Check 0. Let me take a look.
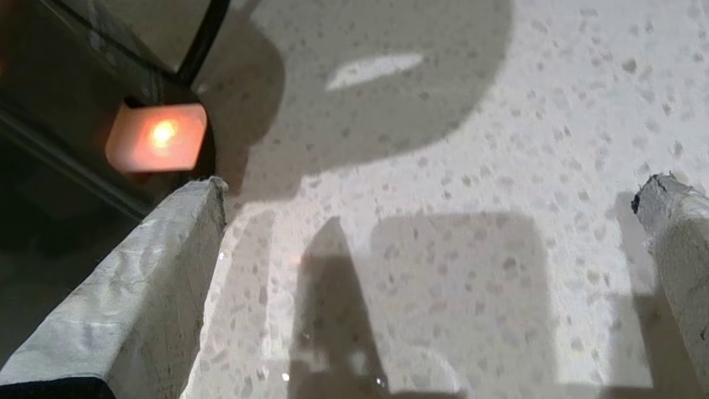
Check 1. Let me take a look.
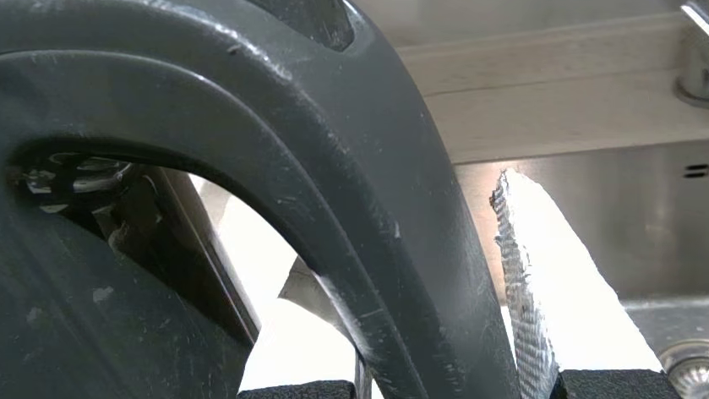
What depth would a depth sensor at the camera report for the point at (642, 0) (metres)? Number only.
0.438
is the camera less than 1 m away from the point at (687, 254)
yes
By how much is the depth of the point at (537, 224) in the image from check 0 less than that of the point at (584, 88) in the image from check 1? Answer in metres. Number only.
0.309
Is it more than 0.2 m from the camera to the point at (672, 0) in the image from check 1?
yes
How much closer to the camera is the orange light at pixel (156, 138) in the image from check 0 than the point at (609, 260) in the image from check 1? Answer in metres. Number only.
0.360
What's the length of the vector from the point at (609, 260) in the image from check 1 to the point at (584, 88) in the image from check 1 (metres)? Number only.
0.167
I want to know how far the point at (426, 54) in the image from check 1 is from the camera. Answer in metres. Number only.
0.488
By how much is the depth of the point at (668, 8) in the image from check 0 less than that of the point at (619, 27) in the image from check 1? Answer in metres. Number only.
0.283
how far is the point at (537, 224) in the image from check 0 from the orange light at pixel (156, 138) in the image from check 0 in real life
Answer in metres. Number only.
0.106
